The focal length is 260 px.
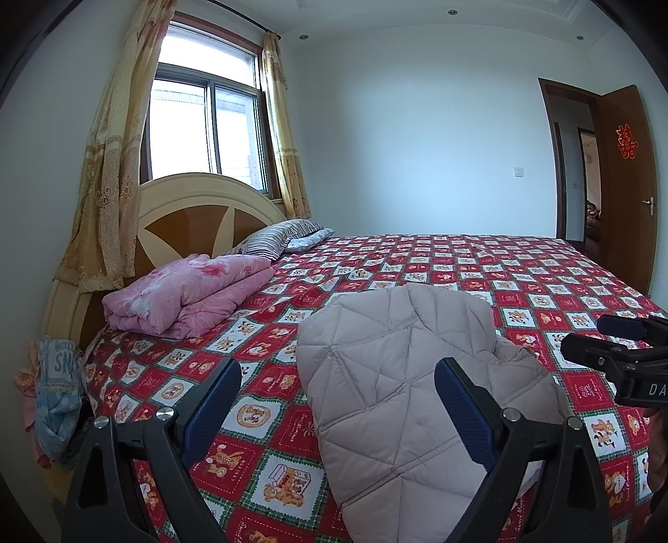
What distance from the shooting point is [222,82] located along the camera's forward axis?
1.269 m

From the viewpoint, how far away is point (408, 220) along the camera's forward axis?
234.4 centimetres

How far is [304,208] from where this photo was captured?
2.030m

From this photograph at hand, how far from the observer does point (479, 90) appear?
159.5 cm

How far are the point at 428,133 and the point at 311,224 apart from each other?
4.806 feet

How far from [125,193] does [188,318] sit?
0.649 meters

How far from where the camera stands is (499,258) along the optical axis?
0.932m

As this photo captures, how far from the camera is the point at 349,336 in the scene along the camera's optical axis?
12.20 inches

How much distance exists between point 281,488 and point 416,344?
237 millimetres

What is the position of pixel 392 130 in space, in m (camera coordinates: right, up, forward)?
(0.527, 1.490, 2.063)

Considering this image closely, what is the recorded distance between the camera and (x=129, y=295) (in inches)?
24.99

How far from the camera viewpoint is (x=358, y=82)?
1.948m

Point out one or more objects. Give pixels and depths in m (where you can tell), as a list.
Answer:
- brown door [626, 179]
- folded pink quilt [187, 296]: 0.614 m
- headboard [187, 216]: 1.115 m
- pale grey-beige quilted jacket [401, 376]: 0.258 m
- red checked cartoon bedspread [480, 271]: 0.811 m

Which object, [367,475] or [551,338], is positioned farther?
[551,338]

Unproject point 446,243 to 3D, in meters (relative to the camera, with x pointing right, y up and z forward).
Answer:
(0.584, 0.234, 1.265)

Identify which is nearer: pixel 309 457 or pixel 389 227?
pixel 309 457

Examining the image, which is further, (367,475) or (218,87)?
(218,87)

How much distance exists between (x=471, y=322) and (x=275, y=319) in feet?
1.665
